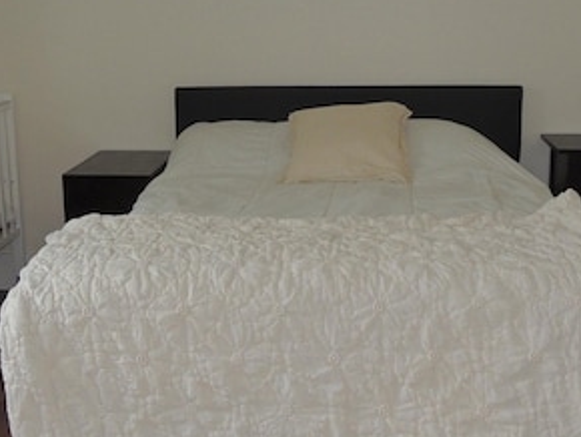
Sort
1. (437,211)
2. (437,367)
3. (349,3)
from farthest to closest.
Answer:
(349,3)
(437,211)
(437,367)

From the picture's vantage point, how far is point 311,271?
2297mm

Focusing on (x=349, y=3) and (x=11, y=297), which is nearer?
(x=11, y=297)

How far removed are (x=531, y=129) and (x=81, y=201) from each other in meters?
1.99

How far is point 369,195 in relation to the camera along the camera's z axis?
10.9 feet

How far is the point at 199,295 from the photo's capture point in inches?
89.3

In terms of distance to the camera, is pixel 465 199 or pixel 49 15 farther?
pixel 49 15

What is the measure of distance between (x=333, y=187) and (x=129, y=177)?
916 mm

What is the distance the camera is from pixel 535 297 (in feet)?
7.30

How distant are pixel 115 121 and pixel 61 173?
0.37 meters

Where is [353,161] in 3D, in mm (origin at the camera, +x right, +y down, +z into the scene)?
(239, -218, 3585)

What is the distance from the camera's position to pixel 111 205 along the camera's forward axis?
392cm

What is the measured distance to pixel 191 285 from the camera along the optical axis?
229 cm

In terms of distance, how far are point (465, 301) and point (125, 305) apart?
80 cm

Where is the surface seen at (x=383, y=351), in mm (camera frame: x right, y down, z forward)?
(218, 311, 2248)

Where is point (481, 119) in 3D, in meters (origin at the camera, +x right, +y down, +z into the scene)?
(0.84, -0.44, 4.14)

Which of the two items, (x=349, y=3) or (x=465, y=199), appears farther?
(x=349, y=3)

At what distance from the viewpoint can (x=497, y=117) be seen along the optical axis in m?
4.13

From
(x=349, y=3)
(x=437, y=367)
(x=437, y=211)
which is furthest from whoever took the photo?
(x=349, y=3)

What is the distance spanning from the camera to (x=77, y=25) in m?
4.24

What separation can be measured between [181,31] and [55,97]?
2.19 ft

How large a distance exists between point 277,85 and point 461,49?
83 cm

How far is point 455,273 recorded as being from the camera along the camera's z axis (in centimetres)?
227
